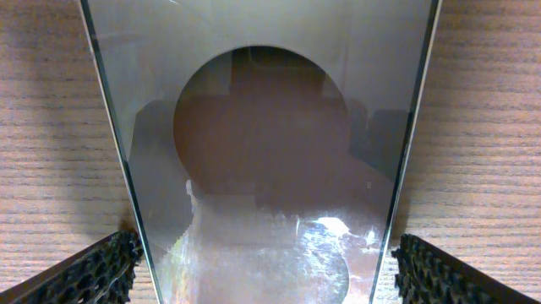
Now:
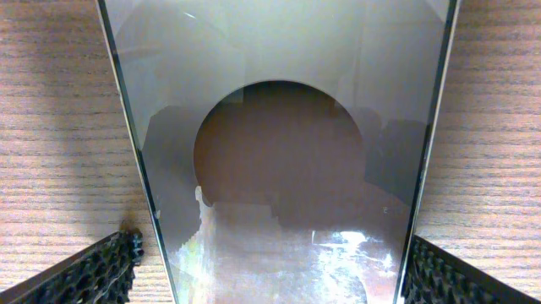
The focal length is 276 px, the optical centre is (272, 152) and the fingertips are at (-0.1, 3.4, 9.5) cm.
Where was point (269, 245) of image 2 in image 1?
[254, 226]
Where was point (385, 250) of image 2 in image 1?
[367, 226]
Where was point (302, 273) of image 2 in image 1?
[284, 250]
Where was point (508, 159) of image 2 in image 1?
[489, 137]
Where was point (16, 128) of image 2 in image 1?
out of view
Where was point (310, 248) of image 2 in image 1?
[294, 225]
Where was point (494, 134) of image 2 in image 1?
[477, 112]
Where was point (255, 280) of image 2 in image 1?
[237, 259]
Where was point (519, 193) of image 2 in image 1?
[498, 172]
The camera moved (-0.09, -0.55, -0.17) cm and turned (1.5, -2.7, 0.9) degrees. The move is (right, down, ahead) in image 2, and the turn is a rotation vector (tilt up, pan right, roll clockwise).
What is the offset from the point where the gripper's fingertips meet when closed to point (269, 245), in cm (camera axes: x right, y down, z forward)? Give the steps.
Match in image 1: (254, 226)
Lens distortion: small, but the parallax is too slight for a reliable depth
Depth by eye ≈ 8.6 cm
Right of the camera = (x − centre x) × depth ÷ focal length = (269 − 272) × 8.6 ÷ 276 = -0.1 cm
Down from the camera = (y − centre y) × depth ÷ focal length = (245 − 152) × 8.6 ÷ 276 = 2.9 cm
Offset = (right, down, depth) − fingertips = (-0.1, 2.9, 8.6) − (-0.1, 3.4, 9.5) = (0.0, -0.5, -0.9) cm
Would closing now pinch that exact spot? yes
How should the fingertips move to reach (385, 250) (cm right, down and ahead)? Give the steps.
Match in image 1: (367, 226)
Lens distortion: small
With the camera's turn undone = (367, 226) rotated by (-1.5, 2.7, -0.9) degrees = (384, 234)
Disparity in y = 234 − 250 = -16 px
Pixels from centre = 234 − 152 = 82 px
Depth = (focal length × move down − pixels from centre × move ahead) ÷ disparity = (276 × (-0.55) − 82 × (-0.17)) ÷ (-16) = (-151.8 − (-13.94)) ÷ (-16) = -137.86 ÷ (-16) = 8.6 cm
Right of the camera = (x − centre x) × depth ÷ focal length = (385 − 272) × 8.6 ÷ 276 = 3.5 cm
Down from the camera = (y − centre y) × depth ÷ focal length = (250 − 152) × 8.6 ÷ 276 = 3.1 cm
Offset = (right, down, depth) − fingertips = (3.5, 3.1, 8.6) − (-0.1, 3.4, 9.5) = (3.6, -0.3, -0.9) cm
Would closing now pinch that exact spot? maybe
